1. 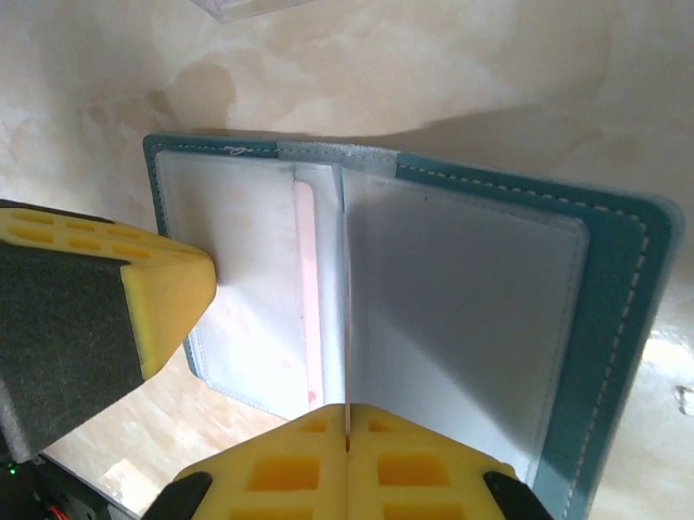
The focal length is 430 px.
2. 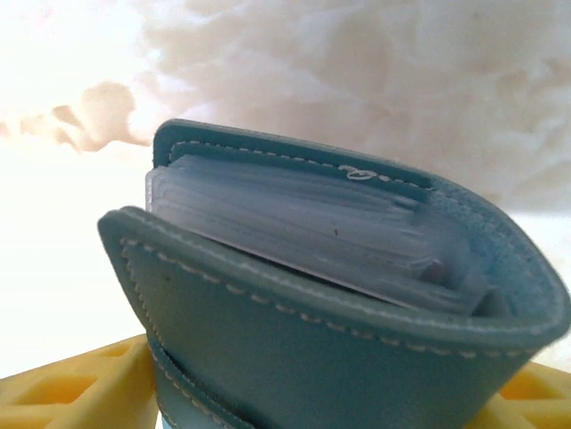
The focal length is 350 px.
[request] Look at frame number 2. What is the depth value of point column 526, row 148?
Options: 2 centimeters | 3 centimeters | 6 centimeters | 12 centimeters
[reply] 12 centimeters
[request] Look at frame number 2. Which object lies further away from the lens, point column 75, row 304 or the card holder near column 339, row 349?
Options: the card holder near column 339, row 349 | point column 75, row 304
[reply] point column 75, row 304
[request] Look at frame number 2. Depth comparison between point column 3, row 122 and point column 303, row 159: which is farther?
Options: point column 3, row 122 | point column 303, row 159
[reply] point column 3, row 122
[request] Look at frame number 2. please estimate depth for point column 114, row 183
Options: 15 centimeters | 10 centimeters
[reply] 15 centimeters
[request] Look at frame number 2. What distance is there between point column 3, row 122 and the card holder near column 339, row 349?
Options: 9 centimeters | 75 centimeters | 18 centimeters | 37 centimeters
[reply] 18 centimeters
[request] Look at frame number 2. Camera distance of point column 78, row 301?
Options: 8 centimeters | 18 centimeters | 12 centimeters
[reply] 18 centimeters
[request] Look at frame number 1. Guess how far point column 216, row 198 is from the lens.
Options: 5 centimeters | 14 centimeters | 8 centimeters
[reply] 14 centimeters
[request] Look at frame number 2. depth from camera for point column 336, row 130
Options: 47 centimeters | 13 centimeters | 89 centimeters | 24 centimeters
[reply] 13 centimeters
